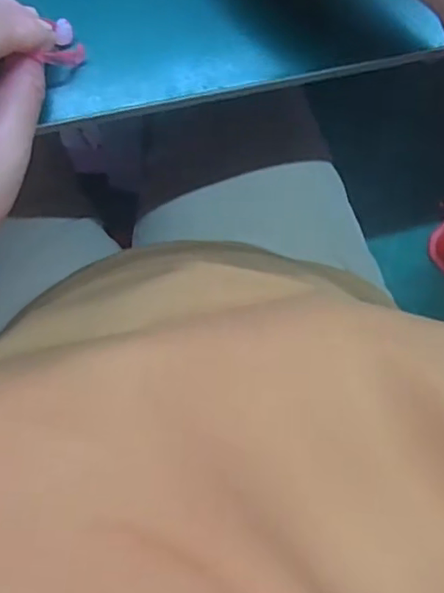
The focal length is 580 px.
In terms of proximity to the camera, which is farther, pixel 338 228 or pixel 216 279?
pixel 338 228

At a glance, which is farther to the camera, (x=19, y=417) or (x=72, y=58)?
(x=72, y=58)

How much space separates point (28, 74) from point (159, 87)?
0.07m

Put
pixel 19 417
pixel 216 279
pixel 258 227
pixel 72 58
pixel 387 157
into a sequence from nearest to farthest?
pixel 19 417 → pixel 72 58 → pixel 216 279 → pixel 258 227 → pixel 387 157

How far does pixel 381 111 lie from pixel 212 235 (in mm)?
772

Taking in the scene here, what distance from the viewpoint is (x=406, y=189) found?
47.09 inches

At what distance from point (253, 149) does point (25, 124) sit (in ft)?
0.99

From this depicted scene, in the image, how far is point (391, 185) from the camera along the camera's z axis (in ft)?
3.90

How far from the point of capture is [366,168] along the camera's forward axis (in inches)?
45.73

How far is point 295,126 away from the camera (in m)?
0.54

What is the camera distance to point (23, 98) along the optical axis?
265mm

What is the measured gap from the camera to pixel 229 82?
1.031 ft

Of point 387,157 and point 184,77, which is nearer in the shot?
point 184,77

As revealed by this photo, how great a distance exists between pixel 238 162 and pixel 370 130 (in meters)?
0.67

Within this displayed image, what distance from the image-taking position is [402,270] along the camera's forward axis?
1199 mm

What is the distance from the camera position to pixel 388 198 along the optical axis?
1199 millimetres

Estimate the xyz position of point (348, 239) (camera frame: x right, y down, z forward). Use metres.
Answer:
(0.112, -0.051, 0.523)

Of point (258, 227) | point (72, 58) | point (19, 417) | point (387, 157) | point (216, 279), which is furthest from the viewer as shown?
point (387, 157)

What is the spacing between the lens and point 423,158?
3.841 ft

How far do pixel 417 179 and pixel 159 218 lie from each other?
0.83 meters

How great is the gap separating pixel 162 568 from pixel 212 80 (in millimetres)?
239

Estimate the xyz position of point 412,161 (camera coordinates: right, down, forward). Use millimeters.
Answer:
(383, -272, 1171)

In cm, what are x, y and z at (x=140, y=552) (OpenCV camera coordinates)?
(-2.5, 7.9, 18.6)
